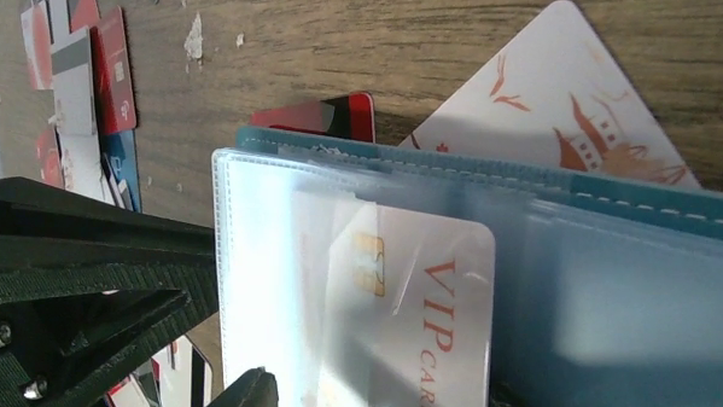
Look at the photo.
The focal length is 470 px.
From the viewpoint of someone facing the lens, which side is the red VIP card at column 115, row 94 on when compared to the white VIP card at column 394, row 399, left or right?
1: left
2: right
-> 2: right
From the camera's view, which of right or left makes the statement 'the red VIP card at column 115, row 94 lies to the ___ of the white VIP card at column 394, row 399' true?
1: right
2: left
-> 2: left
If this image loads line by line from the top down, which of the white VIP card at column 394, row 399 or the red VIP card at column 115, row 94 appears on screen first?
1: the white VIP card
2: the red VIP card
-> 2: the red VIP card
If the gripper traveled in a straight line from the camera to each object, which trip would be longer, the white VIP card at column 394, row 399 or the red VIP card at column 115, row 94?
1: the white VIP card
2: the red VIP card
-> 2: the red VIP card
